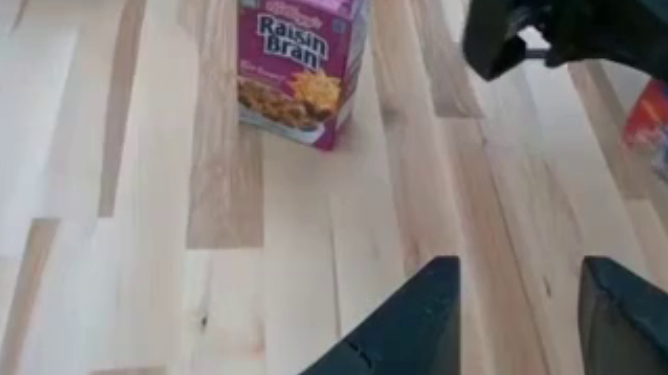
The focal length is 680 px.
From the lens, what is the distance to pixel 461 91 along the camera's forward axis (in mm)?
553

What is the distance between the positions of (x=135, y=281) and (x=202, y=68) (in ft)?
0.618

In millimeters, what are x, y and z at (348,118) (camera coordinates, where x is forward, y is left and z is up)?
(512, -13, 51)

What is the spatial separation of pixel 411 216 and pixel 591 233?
13.1 centimetres

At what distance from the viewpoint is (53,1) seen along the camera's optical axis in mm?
577

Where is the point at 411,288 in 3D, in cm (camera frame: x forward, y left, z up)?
(9.2, -1.1, -1.4)

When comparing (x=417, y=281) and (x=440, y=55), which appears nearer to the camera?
(x=417, y=281)

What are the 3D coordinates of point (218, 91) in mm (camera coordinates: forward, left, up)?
(529, 82, 72)

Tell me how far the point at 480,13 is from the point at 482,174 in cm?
24.5

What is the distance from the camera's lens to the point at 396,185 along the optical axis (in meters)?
0.485

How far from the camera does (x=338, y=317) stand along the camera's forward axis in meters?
0.418

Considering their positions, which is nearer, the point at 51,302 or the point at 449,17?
the point at 51,302

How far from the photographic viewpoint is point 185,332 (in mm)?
407

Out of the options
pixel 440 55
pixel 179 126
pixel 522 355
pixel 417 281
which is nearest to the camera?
pixel 417 281

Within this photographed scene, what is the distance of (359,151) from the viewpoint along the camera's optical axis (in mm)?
502

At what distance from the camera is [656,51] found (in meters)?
0.259

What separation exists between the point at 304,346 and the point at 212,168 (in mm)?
145

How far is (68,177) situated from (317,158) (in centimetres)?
15.8

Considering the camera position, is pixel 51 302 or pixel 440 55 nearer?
pixel 51 302

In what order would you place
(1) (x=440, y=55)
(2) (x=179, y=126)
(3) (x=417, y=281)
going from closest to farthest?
1. (3) (x=417, y=281)
2. (2) (x=179, y=126)
3. (1) (x=440, y=55)

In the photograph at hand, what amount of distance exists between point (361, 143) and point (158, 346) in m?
0.198

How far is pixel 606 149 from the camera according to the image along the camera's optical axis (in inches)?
20.61

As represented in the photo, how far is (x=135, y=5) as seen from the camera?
583mm
